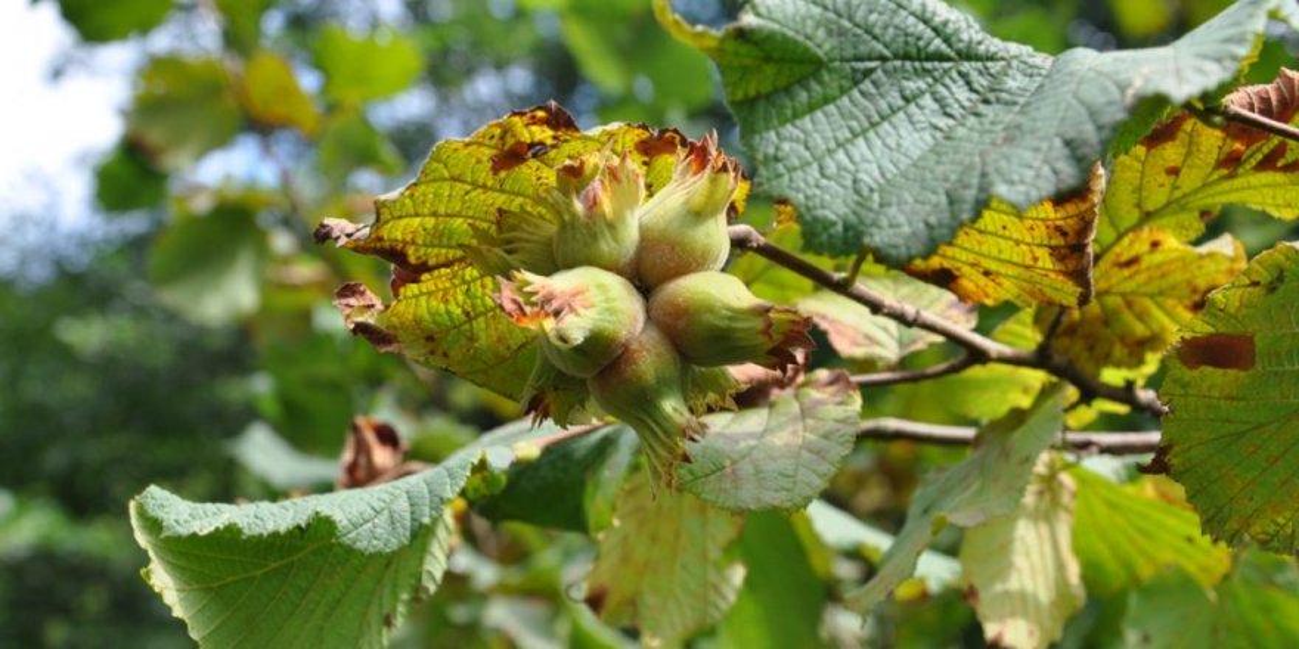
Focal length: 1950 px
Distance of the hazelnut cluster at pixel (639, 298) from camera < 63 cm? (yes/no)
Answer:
yes
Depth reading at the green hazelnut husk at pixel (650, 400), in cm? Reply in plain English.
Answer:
It's 35.1 cm away.
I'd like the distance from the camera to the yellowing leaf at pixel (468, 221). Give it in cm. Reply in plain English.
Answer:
It's about 38.4 cm away.
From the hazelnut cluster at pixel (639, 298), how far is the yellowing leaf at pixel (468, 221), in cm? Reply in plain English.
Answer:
roughly 4.7 cm
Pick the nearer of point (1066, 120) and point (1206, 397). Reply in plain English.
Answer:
Point (1066, 120) is nearer the lens.
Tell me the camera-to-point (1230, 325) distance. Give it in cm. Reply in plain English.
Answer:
37.6 cm, roughly.
